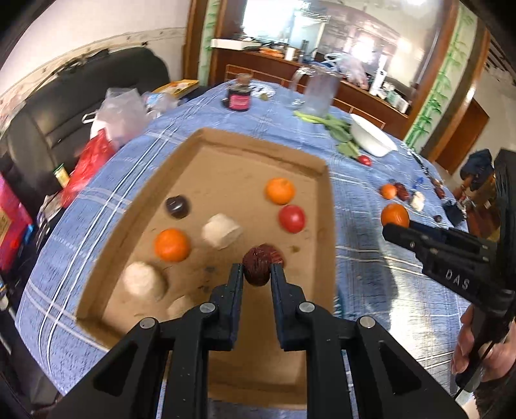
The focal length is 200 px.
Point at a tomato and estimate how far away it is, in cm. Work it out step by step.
Position in the image: (291, 216)
Edges: (278, 219), (305, 219)
Size in the image = 305 − 278 = 27 px
Real size ≈ 3.0 cm
Depth = focal length × real size ÷ size in the image = 200 × 3.0 ÷ 27 = 22.2 cm
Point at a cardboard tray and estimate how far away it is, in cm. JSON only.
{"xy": [223, 170], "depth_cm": 27.5}
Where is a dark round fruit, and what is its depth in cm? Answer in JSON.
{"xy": [178, 205], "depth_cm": 20.0}
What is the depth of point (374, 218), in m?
0.283
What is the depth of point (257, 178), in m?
0.278
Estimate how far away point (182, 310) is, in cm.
13.7
